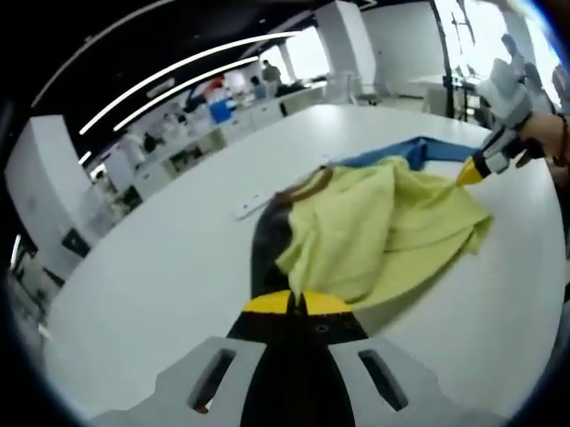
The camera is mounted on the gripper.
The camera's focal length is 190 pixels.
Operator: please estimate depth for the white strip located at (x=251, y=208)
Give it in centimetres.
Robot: Roughly 38.5 centimetres.
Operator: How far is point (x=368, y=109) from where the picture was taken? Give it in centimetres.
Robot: 69.6 centimetres from the camera.
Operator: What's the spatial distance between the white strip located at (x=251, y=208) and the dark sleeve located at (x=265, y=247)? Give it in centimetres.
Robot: 13.1 centimetres or so.
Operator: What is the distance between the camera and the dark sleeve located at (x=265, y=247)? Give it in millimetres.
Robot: The dark sleeve located at (x=265, y=247) sits about 275 millimetres away.
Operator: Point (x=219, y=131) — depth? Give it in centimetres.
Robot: That's 200.2 centimetres.
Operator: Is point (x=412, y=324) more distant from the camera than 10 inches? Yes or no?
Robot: No.
